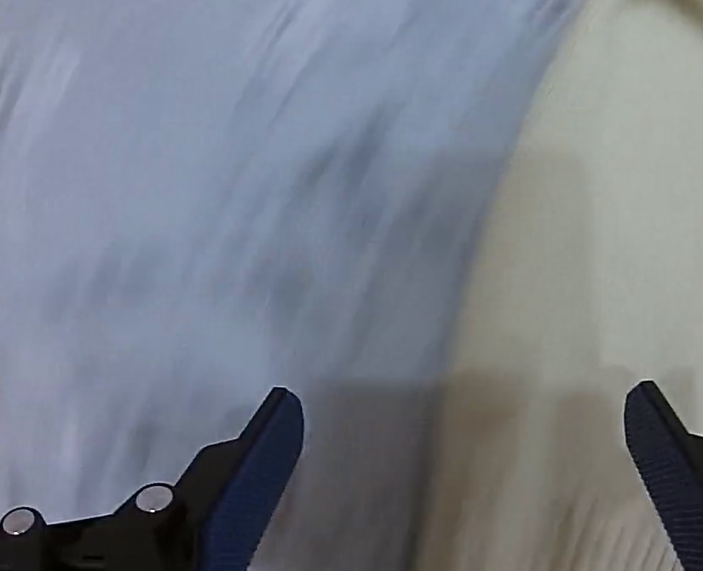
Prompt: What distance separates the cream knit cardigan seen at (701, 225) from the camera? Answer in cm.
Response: 17.2 cm

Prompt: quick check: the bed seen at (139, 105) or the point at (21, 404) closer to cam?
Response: The point at (21, 404)

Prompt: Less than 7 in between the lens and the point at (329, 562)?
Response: Yes

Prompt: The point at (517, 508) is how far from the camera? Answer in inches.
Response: 5.0 in

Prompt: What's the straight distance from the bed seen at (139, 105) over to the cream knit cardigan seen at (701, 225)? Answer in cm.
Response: 20.7 cm

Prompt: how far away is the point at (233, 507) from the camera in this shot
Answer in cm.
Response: 8.2 cm

